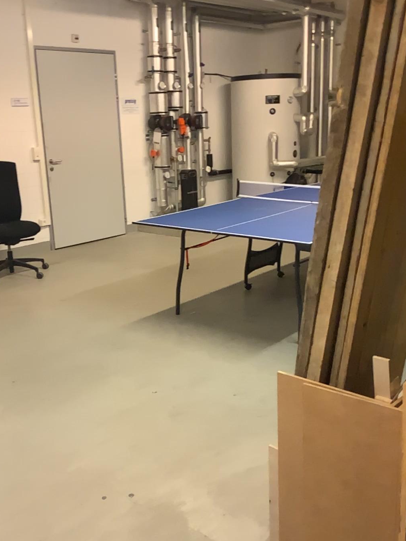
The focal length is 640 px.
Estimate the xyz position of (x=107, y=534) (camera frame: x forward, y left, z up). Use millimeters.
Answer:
(2359, 358, -987)

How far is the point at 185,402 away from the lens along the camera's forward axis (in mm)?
3418

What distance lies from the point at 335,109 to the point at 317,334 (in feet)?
2.32

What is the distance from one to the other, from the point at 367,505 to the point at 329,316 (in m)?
0.58

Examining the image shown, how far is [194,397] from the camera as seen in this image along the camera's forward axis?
3484 mm

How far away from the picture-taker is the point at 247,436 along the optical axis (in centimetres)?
305

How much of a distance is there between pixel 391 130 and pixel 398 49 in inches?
8.5

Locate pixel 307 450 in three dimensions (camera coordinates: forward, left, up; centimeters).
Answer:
(205, -34, -59)

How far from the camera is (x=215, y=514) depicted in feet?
8.06

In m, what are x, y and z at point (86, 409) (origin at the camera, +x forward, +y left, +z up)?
(3.38, 0.62, -0.74)

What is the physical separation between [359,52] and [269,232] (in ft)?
8.47

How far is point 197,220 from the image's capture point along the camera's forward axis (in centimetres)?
472

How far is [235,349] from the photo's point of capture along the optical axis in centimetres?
417

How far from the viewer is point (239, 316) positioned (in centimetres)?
482

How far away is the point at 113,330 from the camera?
456 cm

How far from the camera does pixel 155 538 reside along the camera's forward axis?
2331mm
